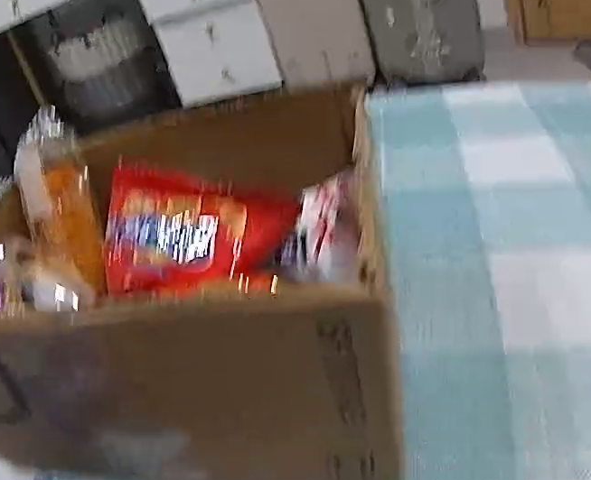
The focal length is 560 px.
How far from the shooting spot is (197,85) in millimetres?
1895

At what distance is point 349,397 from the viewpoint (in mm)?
173

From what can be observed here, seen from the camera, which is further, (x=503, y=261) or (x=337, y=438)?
(x=503, y=261)

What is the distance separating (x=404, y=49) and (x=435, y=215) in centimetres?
153.1

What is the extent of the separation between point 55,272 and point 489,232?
251 millimetres

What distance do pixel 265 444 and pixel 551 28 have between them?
2523 mm

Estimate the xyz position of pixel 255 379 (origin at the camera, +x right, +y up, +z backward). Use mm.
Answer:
(-12, -45, -173)

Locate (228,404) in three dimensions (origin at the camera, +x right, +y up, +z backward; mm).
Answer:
(-22, -56, -182)

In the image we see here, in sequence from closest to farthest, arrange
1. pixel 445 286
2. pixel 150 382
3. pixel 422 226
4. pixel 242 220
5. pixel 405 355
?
1. pixel 150 382
2. pixel 242 220
3. pixel 405 355
4. pixel 445 286
5. pixel 422 226

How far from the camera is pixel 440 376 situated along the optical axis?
0.814ft

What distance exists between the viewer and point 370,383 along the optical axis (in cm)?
16.8

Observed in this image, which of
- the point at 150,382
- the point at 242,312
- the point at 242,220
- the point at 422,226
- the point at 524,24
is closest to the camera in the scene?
the point at 242,312

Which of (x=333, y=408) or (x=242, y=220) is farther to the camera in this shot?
(x=242, y=220)

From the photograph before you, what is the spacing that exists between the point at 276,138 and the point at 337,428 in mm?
162

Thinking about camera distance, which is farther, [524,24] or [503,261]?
[524,24]

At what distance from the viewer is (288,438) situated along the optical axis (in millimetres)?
190

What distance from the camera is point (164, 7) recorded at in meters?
1.715

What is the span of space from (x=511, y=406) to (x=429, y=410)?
38 millimetres

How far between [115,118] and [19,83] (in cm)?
56.1

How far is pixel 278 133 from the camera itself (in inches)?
11.42

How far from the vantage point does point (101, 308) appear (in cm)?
16.8

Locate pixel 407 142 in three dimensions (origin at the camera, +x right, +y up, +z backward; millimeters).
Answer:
(94, 83, -452)

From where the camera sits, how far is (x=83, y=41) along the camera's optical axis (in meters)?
1.761
